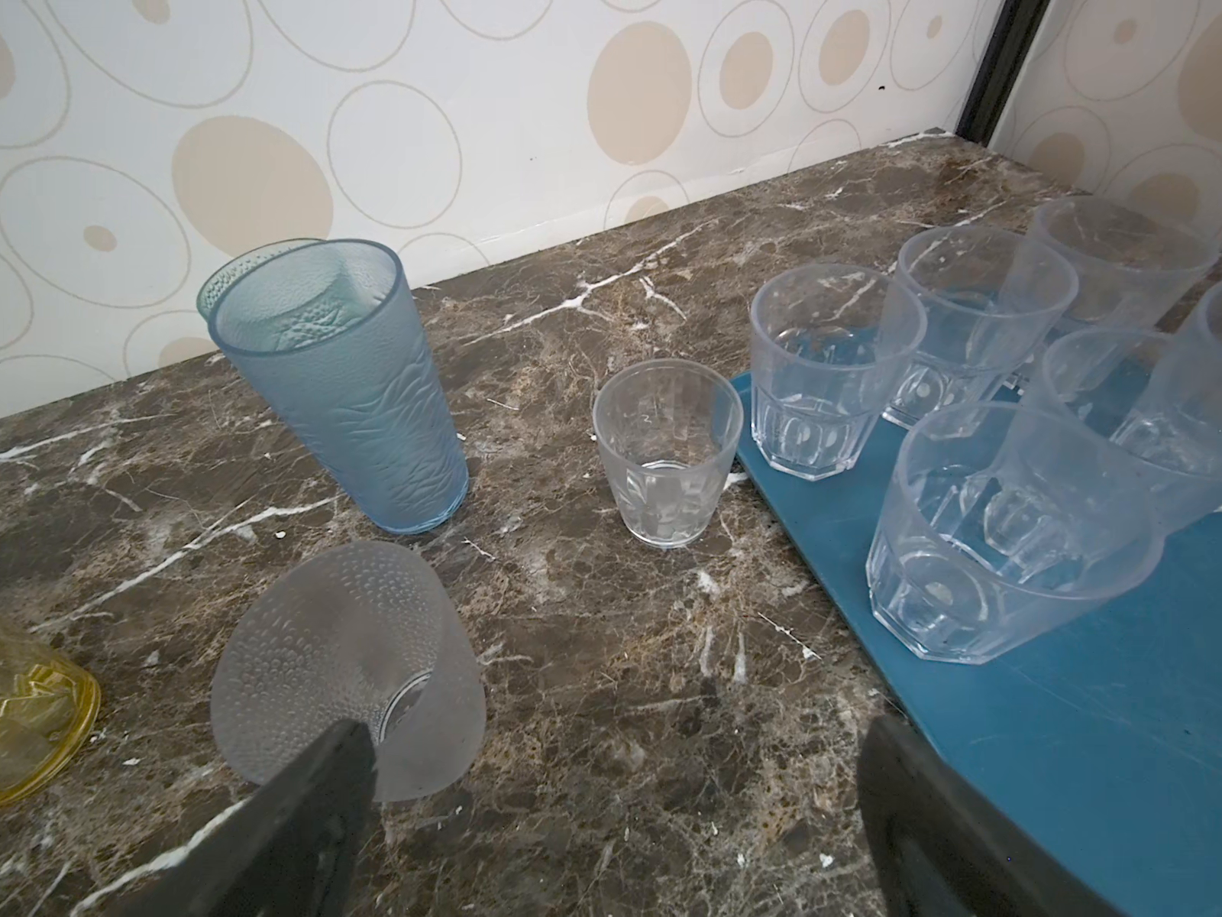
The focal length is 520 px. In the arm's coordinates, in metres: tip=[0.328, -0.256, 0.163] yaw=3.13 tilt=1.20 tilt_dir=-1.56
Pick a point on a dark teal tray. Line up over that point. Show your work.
Dark teal tray: at (1155, 737)
Spot straight below the gripper: (633, 857)
Gap right in the picture ~ 0.223 m
Gap up in the picture ~ 0.036 m
Picture right, in the arm's axes = (cos(yaw), sin(yaw)) = (cos(3.13), sin(3.13)) = (-1.000, 0.012)
Picture up, in the arm's axes = (-sin(yaw), cos(yaw)) = (-0.012, -1.000)
Move = gap right * picture right + gap up * picture up = 0.223 * (-1.000, 0.012) + 0.036 * (-0.012, -1.000) = (-0.223, -0.033) m
Goal = tip + move = (0.328, -0.256) + (-0.223, -0.033) = (0.105, -0.289) m
Length of the move = sqrt((-0.223)**2 + (-0.033)**2) = 0.225 m
Lined up already (within 0.02 m)? 0.225 >= 0.02, so no
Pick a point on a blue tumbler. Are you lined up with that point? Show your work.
Blue tumbler: at (315, 319)
Spot straight below the gripper: (633, 857)
Gap right in the picture ~ -0.153 m
Gap up in the picture ~ 0.196 m
Picture right, in the arm's axes = (cos(yaw), sin(yaw)) = (cos(3.13), sin(3.13)) = (-1.000, 0.012)
Picture up, in the arm's axes = (-sin(yaw), cos(yaw)) = (-0.012, -1.000)
Move = gap right * picture right + gap up * picture up = -0.153 * (-1.000, 0.012) + 0.196 * (-0.012, -1.000) = (0.151, -0.198) m
Goal = tip + move = (0.328, -0.256) + (0.151, -0.198) = (0.479, -0.454) m
Length of the move = sqrt(0.151**2 + (-0.198)**2) = 0.249 m
Lined up (within 0.02 m)? 0.249 >= 0.02, so no
